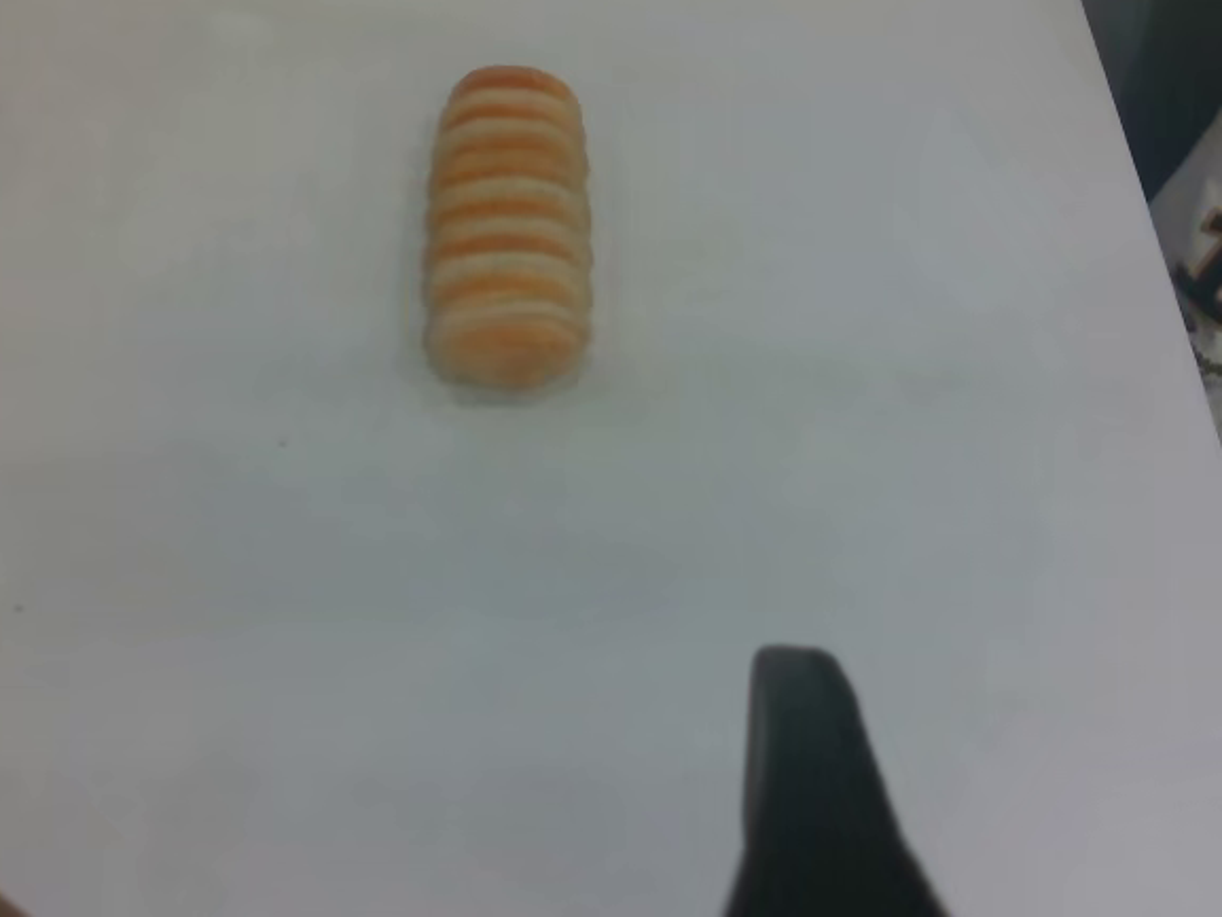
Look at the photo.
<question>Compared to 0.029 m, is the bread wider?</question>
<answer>yes</answer>
